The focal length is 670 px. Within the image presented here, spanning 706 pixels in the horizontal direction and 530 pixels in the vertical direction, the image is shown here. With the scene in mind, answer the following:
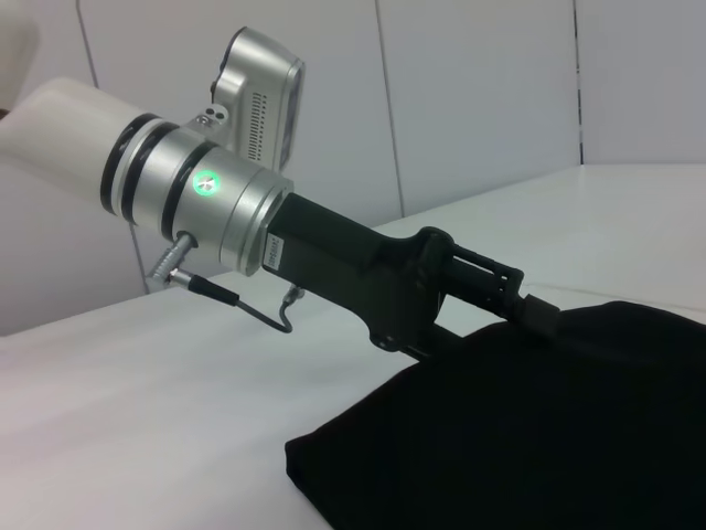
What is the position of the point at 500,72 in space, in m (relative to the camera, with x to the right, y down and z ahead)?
(0.229, -0.317, 1.095)

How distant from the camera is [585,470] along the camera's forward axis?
0.32 meters

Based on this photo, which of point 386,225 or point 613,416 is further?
point 386,225

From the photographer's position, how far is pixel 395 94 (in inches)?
39.11

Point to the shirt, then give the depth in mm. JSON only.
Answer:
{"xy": [530, 443], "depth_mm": 351}

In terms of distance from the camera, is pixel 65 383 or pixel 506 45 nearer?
pixel 65 383

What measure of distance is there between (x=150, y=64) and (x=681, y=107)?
800 millimetres

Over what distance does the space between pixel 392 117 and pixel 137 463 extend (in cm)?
70.8

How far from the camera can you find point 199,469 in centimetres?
38.5

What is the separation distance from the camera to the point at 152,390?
1.669 feet

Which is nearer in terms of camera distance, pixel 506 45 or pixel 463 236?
pixel 463 236

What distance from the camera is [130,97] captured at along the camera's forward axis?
0.80 m

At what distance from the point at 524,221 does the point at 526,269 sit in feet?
0.73

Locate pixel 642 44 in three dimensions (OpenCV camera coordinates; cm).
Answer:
(45.4, -35.6, 108.4)

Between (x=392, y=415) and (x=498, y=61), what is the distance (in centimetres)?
83.5

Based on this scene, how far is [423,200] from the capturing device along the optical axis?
3.456ft

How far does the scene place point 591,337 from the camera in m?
0.44

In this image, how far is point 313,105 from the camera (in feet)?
3.03
